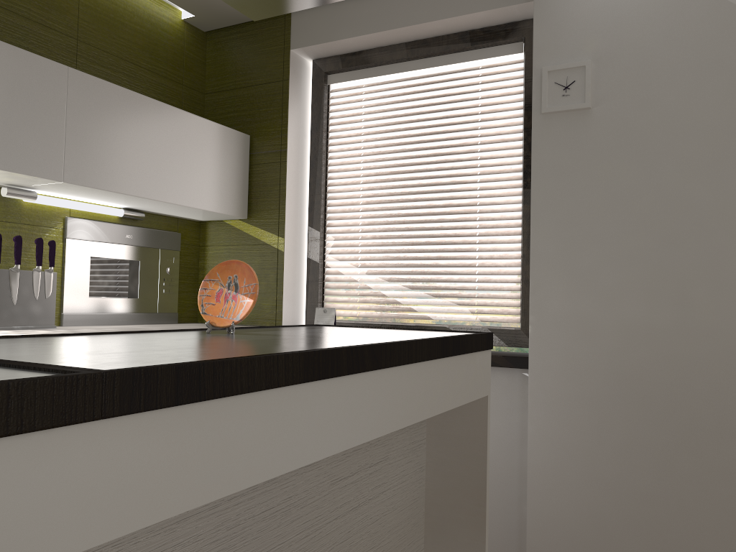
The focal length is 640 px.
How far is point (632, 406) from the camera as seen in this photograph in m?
2.28

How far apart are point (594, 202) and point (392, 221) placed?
1043 mm

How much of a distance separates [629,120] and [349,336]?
4.67 ft

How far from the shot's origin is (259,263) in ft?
10.6

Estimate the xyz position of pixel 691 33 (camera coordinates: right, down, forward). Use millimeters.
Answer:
(1143, -856, 2249)

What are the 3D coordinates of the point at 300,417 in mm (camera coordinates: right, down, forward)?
(-113, 239, 1072)

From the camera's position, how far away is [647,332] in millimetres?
2271

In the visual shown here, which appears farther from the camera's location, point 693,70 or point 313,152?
point 313,152

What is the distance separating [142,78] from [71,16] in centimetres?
42

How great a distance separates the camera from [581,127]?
2412 millimetres

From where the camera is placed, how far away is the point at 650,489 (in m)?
2.24

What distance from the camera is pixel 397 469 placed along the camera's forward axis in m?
1.88

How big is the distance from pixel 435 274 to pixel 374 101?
32.9 ft

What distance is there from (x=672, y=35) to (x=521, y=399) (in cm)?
147

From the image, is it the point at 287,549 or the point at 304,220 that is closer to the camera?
the point at 287,549

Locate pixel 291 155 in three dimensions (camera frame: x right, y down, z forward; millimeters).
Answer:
(-387, -609, 3223)

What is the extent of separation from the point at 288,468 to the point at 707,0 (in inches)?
86.1

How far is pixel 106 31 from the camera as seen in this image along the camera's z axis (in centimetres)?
290

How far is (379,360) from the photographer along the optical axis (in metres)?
1.32

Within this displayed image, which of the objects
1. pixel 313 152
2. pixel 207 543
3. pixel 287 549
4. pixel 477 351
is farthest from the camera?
pixel 313 152

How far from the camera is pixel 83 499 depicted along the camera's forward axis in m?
0.70

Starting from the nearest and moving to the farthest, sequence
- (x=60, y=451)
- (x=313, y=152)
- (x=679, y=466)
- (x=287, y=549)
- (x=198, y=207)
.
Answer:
(x=60, y=451), (x=287, y=549), (x=679, y=466), (x=198, y=207), (x=313, y=152)

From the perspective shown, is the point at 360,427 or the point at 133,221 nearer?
the point at 360,427
